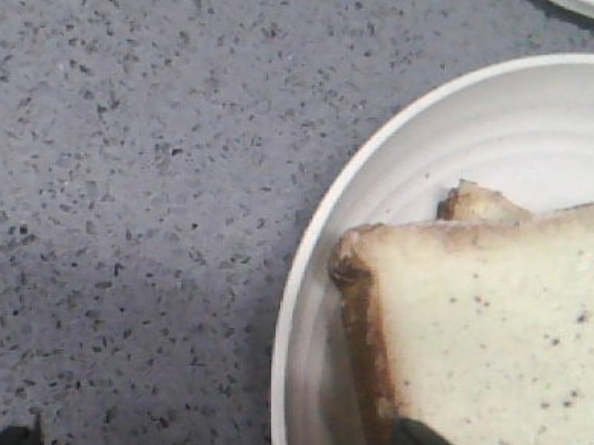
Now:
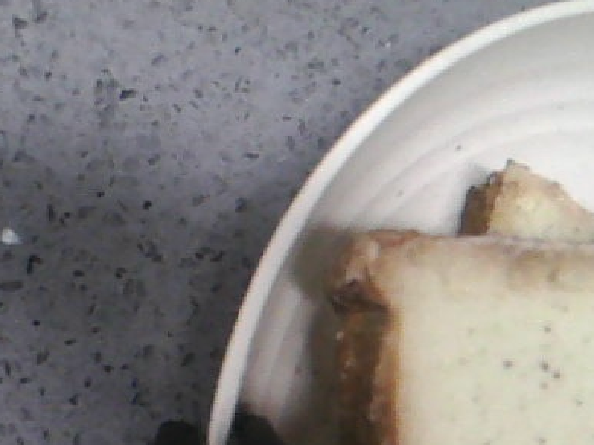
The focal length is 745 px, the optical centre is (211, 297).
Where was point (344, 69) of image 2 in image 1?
[329, 125]
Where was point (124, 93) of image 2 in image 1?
[174, 152]
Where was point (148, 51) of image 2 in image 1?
[189, 122]
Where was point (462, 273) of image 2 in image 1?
[411, 242]
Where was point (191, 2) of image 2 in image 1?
[217, 88]
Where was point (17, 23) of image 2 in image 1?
[98, 110]
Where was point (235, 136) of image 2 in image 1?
[254, 176]
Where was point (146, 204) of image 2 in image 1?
[194, 227]
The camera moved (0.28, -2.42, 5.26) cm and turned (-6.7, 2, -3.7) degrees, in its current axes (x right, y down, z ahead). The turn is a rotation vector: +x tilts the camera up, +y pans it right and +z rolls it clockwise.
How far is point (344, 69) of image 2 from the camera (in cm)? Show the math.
Same point in image 1: (329, 125)
Lens distortion: small
Corrected for the turn = (329, 125) rotated by (6.7, -2, 3.7) degrees = (320, 39)
Disparity in y = 39 - 69 = -30 px
Pixels from centre = 39 - 297 = -258 px
Depth = (focal length * move down - pixels from centre * move ahead) / disparity = (745 * (-2.42) - (-258) * 5.26) / (-30) = (-1802.9 - (-1357.08)) / (-30) = -445.82 / (-30) = 14.9 cm
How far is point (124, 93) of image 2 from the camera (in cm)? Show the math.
Same point in image 1: (174, 152)
Lens distortion: small
Corrected for the turn = (174, 152) rotated by (6.7, -2, 3.7) degrees = (159, 56)
Disparity in y = 56 - 93 = -37 px
Pixels from centre = 56 - 297 = -241 px
Depth = (focal length * move down - pixels from centre * move ahead) / disparity = (745 * (-2.42) - (-241) * 5.26) / (-37) = (-1802.9 - (-1267.66)) / (-37) = -535.24 / (-37) = 14.5 cm
